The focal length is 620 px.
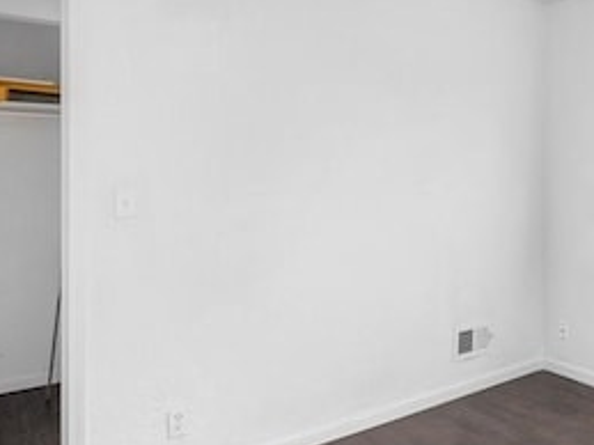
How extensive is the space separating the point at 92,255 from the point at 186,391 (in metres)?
0.73

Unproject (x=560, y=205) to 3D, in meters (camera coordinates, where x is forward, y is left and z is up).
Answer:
(3.93, -1.78, 0.11)

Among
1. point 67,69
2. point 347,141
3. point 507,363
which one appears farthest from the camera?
point 507,363

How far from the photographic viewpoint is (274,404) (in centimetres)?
323

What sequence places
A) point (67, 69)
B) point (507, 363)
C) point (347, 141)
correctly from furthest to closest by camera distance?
point (507, 363) → point (347, 141) → point (67, 69)

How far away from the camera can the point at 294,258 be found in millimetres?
3227

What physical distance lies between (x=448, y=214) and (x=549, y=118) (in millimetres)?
1093

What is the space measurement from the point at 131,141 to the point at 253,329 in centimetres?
103

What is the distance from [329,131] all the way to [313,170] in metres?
0.22

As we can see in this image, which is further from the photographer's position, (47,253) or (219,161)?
(47,253)

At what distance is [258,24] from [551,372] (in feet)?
9.52

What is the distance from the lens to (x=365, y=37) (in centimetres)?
332

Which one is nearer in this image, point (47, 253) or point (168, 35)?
point (168, 35)

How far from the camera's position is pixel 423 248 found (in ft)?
11.8

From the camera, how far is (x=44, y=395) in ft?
14.5

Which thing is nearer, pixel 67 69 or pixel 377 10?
pixel 67 69

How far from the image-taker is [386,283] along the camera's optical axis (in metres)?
3.50

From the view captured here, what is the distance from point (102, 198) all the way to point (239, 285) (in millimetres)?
716

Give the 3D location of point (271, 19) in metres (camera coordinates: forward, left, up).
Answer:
(3.06, 0.10, 0.98)

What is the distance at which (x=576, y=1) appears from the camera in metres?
3.69

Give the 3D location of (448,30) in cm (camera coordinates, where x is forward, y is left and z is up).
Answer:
(358, -91, 116)

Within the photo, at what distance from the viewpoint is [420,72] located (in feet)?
11.5

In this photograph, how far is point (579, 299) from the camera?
3.83m
